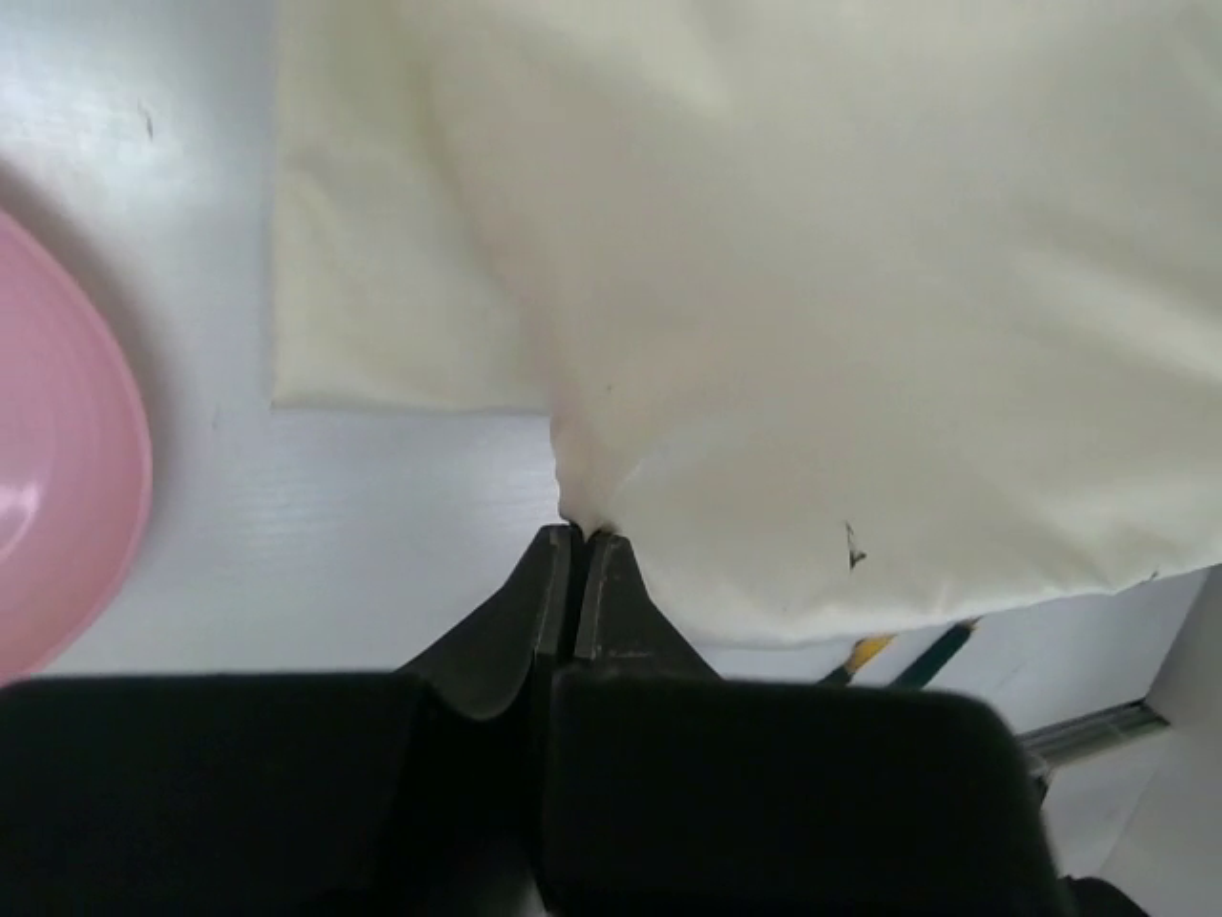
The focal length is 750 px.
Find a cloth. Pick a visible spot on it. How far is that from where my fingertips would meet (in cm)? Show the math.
Where the fingertips would meet: pixel (580, 549), depth ≈ 14.9 cm
Cloth: pixel (392, 314), depth ≈ 27.1 cm
Forward = object depth − fingertip depth = 27.1 − 14.9 = 12.2 cm
Right of the fingertips ≈ -7.3 cm
Down from the fingertips ≈ -7.1 cm
Straight-line distance = √(forward² + right² + down²) = √(12.2² + (-7.3)² + (-7.1)²) = 15.9 cm
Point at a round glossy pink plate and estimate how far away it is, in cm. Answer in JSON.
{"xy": [73, 430], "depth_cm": 24.2}
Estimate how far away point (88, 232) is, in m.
0.227
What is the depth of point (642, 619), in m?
0.098
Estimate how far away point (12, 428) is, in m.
0.238
